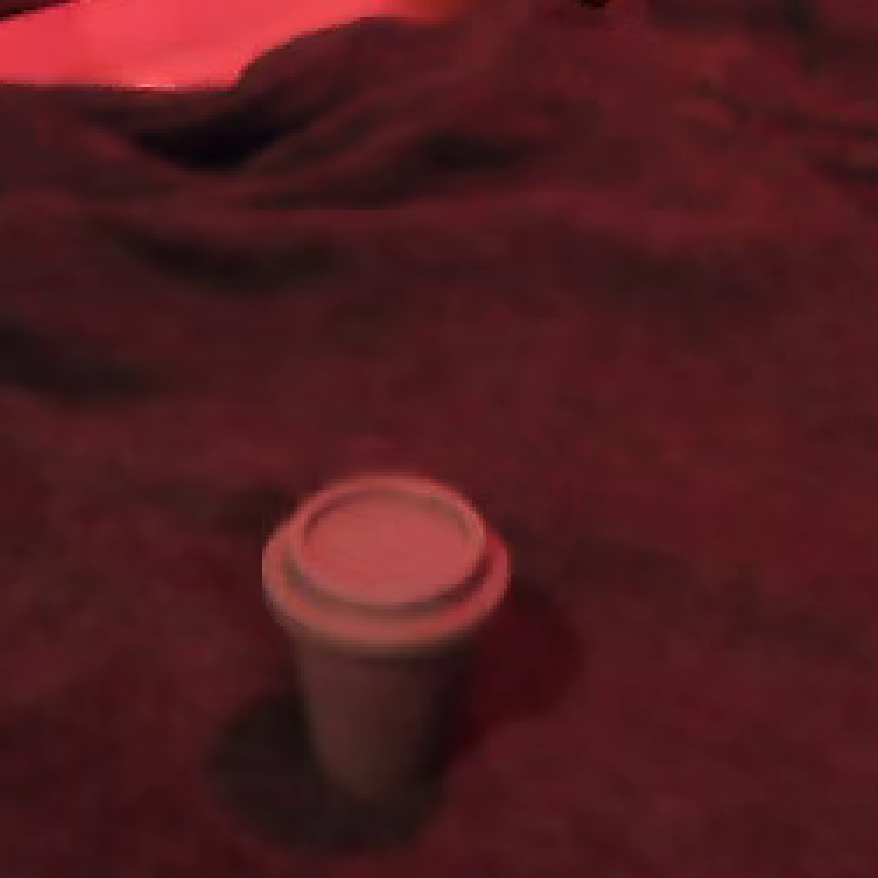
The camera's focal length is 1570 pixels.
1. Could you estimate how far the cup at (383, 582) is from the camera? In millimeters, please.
222
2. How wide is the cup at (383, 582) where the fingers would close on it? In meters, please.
0.030
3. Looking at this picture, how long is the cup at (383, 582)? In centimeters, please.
4.4
